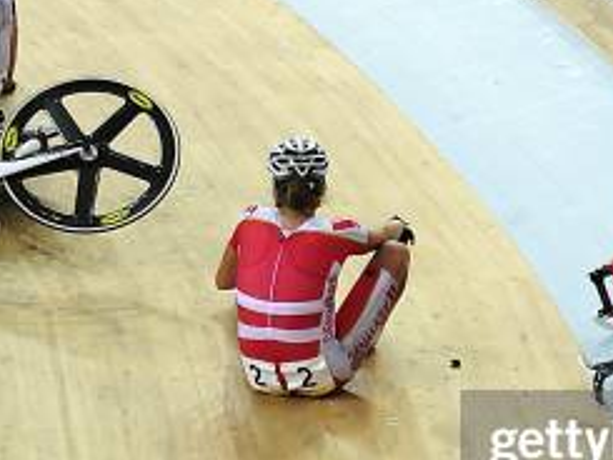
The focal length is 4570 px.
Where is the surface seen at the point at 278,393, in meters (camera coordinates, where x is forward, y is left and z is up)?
(12.50, 0.08, -0.45)

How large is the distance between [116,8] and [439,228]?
103 inches

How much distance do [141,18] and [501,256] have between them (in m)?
2.75

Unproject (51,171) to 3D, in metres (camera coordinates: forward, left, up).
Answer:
(13.55, 0.76, 0.17)

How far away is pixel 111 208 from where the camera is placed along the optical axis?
13911 mm

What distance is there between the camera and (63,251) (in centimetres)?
1372

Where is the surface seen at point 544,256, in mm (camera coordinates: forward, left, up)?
(13771, -716, -79)

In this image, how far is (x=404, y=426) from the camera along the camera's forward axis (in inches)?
486

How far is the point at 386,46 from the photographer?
52.1 feet

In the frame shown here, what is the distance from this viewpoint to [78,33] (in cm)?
1593

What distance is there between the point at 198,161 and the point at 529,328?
1.83 m

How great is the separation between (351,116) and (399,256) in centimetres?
276

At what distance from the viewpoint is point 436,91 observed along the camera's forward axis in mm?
15405

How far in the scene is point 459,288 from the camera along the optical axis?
1347 cm

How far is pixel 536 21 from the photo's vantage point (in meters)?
15.9

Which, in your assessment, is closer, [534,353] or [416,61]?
[534,353]

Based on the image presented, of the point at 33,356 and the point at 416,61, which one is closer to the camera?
the point at 33,356

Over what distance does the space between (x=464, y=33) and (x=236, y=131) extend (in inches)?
52.9

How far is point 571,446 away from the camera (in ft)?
40.2

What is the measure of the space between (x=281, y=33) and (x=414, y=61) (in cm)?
55

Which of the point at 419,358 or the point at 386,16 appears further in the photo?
the point at 386,16
